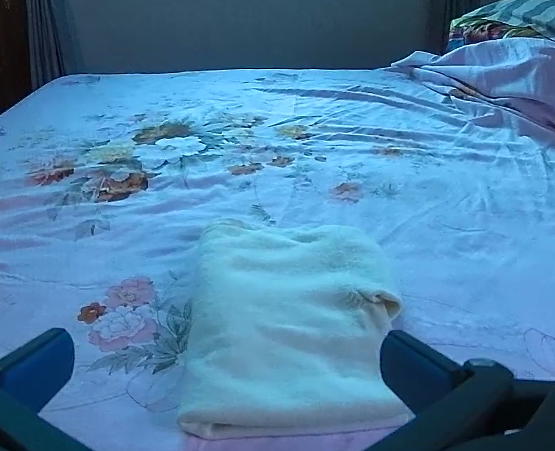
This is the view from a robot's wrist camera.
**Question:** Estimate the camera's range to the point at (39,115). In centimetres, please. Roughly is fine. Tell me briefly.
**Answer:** 109 centimeters or so.

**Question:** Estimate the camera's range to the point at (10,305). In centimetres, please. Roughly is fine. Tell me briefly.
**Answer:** 47 centimeters or so.

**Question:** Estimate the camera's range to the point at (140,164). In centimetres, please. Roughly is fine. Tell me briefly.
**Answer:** 79 centimeters or so.

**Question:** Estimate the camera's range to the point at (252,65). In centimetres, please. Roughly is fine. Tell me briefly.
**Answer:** 209 centimeters or so.

